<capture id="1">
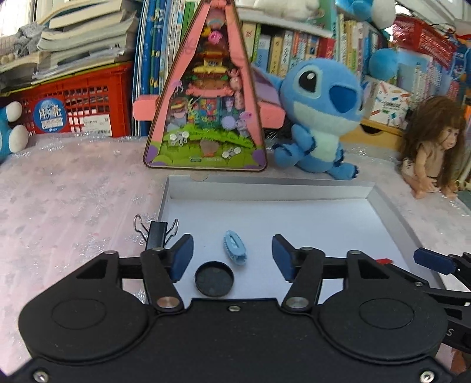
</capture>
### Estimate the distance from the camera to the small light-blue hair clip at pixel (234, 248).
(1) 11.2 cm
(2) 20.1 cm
(2) 20.1 cm

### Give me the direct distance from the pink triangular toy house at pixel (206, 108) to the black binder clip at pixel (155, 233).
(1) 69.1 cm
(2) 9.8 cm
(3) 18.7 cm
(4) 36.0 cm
(3) 18.7 cm

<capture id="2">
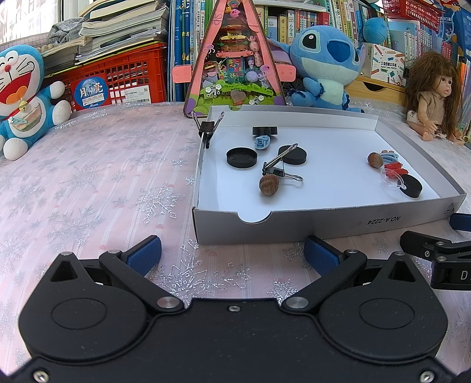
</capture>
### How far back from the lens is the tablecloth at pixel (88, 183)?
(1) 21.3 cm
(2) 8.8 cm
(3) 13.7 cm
(1) 21.3 cm

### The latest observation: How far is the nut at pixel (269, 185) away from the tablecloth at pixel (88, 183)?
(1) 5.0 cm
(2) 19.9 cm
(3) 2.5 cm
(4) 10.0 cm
(2) 19.9 cm

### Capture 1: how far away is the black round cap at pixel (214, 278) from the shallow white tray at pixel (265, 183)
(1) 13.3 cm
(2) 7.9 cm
(1) 13.3 cm

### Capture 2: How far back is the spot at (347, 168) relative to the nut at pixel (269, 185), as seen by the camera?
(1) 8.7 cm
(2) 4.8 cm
(2) 4.8 cm

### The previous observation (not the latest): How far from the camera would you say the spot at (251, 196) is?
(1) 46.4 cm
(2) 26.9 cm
(2) 26.9 cm

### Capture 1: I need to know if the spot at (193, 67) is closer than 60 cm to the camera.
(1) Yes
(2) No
(1) Yes

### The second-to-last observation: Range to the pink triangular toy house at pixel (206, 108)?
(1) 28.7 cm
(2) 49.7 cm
(1) 28.7 cm

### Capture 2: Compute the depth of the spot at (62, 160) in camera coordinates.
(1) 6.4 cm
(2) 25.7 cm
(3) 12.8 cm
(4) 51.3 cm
(2) 25.7 cm

